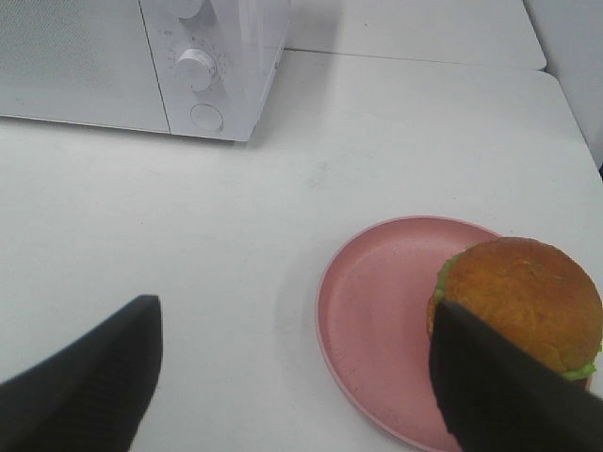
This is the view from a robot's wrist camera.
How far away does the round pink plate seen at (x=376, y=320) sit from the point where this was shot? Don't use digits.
Three hundred eighty-five millimetres.

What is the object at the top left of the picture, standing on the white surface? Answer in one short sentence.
It is a grey appliance with round knobs, which looks like a toy microwave or oven.

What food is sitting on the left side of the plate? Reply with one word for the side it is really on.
Right

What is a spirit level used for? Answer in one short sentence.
A spirit level is used to check whether a surface is perfectly horizontal or vertical.

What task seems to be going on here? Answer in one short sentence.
The gripper seems to be picking up a burger from a plate or placing it there.

